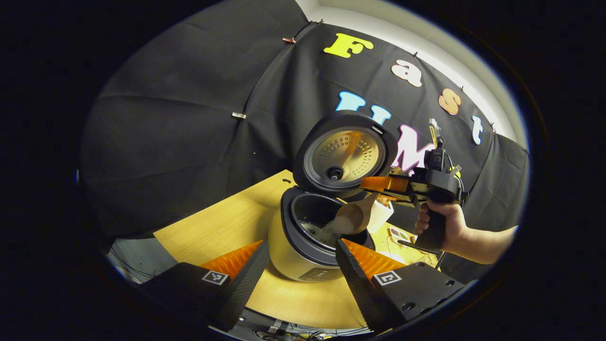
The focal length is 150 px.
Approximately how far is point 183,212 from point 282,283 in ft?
2.621

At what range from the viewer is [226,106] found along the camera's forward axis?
2.162ft

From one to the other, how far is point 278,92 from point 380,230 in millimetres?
1055

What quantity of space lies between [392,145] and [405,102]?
718mm

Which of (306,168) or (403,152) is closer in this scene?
(306,168)

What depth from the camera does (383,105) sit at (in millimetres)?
723

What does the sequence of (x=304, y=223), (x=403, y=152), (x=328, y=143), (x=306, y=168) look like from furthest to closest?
1. (x=403, y=152)
2. (x=304, y=223)
3. (x=306, y=168)
4. (x=328, y=143)

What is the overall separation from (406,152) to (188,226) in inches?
41.66

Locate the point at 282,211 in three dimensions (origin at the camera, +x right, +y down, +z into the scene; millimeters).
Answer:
(-39, 82, 280)

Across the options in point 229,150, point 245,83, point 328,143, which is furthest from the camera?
point 229,150

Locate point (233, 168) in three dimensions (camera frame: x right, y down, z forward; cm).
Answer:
(-43.6, -3.9, 87.9)

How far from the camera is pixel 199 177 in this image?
718 mm

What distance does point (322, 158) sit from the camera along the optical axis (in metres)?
0.353

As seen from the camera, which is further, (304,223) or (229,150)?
(229,150)

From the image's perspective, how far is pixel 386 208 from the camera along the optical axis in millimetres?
535

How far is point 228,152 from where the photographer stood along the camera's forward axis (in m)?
0.849

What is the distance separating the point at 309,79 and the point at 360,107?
1.208 ft

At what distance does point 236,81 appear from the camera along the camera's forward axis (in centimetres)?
60.6

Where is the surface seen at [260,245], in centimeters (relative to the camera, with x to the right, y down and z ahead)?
(-3.9, 7.5, 12.3)

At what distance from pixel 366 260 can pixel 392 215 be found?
960 millimetres

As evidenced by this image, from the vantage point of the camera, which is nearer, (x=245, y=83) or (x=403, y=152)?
(x=245, y=83)

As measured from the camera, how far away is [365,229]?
31.9 centimetres

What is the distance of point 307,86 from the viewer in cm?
76.9
